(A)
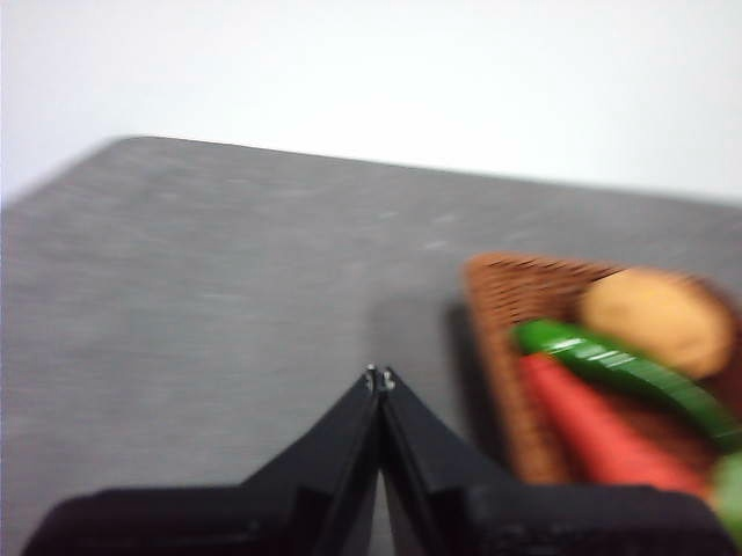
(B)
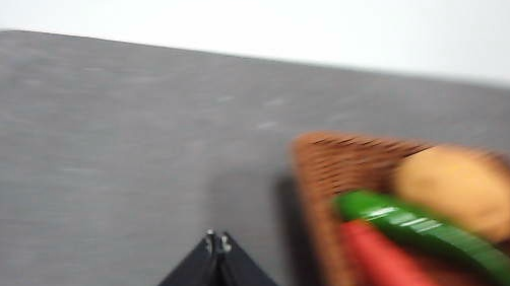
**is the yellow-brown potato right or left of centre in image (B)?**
right

